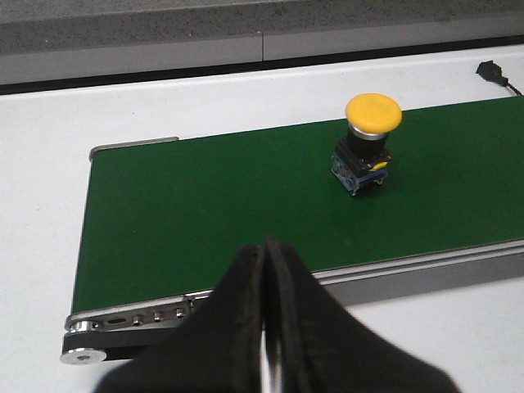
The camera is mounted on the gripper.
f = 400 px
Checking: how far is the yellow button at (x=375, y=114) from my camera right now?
Approximately 26.7 cm
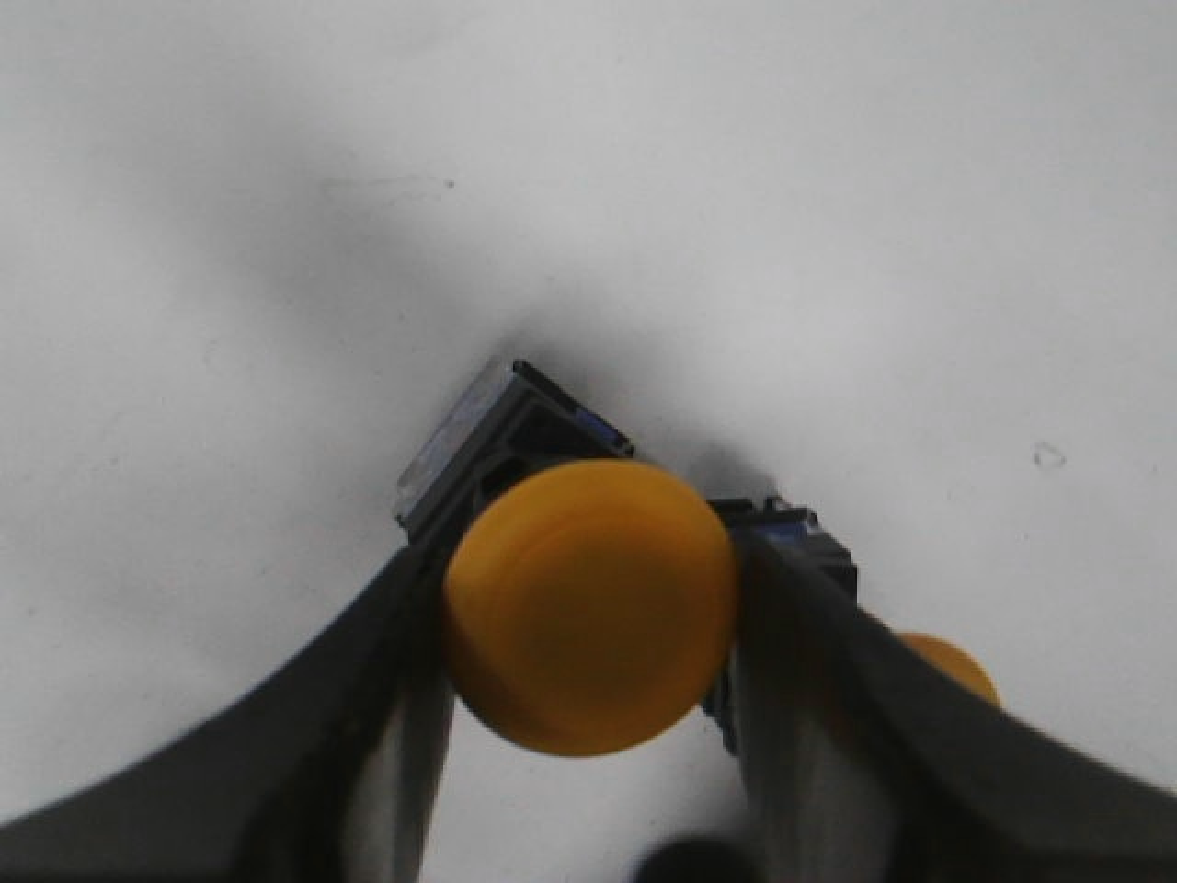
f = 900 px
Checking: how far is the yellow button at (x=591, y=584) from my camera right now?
Approximately 11.2 cm
